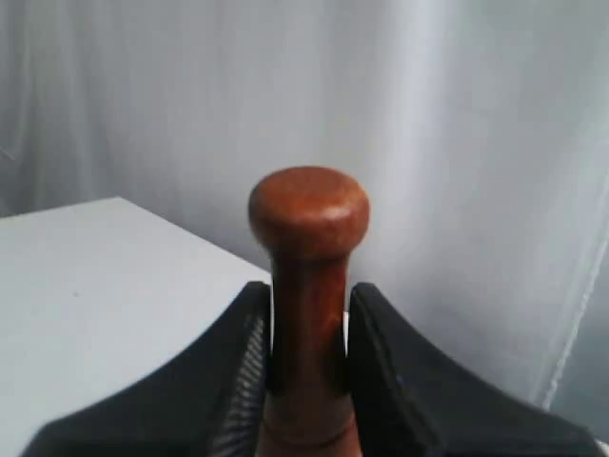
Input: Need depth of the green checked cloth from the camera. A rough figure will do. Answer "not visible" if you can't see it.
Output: not visible
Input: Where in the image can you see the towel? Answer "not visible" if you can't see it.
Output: not visible
